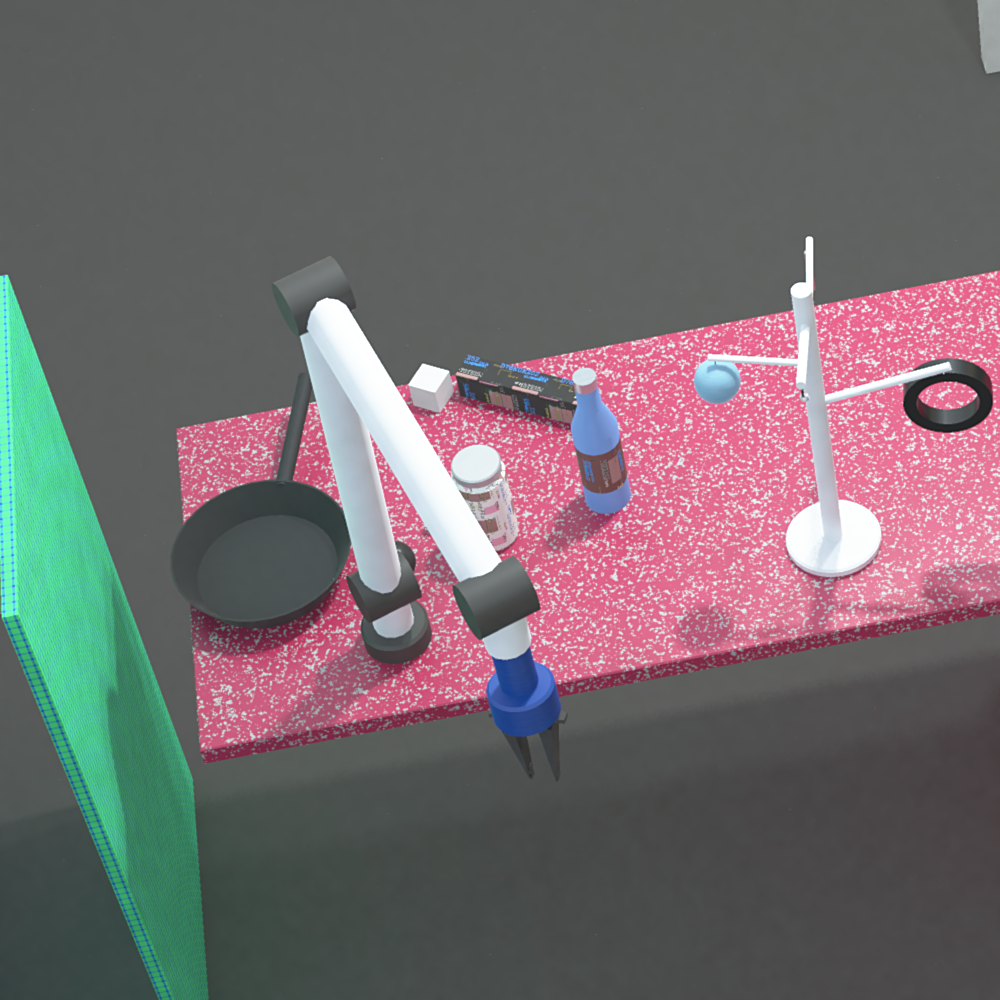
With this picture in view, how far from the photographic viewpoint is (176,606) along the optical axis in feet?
18.626

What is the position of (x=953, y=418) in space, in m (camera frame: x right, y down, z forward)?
(0.555, -0.100, 4.368)

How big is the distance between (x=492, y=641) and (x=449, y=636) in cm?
67.2

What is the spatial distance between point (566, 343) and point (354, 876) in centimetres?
109.0

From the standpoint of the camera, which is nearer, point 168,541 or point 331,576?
point 331,576

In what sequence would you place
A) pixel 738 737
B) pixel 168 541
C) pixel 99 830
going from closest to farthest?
1. pixel 99 830
2. pixel 738 737
3. pixel 168 541

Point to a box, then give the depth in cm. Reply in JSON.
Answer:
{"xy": [517, 388], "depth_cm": 474.6}

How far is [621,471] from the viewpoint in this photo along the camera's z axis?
15.074 feet

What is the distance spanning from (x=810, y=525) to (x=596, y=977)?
0.886 m

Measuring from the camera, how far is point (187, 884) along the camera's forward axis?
17.004ft

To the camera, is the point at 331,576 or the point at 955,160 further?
the point at 955,160

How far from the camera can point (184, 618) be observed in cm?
565.8

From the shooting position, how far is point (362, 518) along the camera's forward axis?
4.314 metres

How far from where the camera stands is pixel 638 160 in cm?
618.3

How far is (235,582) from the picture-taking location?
4.652 metres

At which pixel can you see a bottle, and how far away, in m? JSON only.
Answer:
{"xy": [598, 448], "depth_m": 4.541}

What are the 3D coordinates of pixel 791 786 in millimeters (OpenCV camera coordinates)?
(430, 422, 5262)

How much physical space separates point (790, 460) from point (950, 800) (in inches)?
31.11

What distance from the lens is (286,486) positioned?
4.701 metres
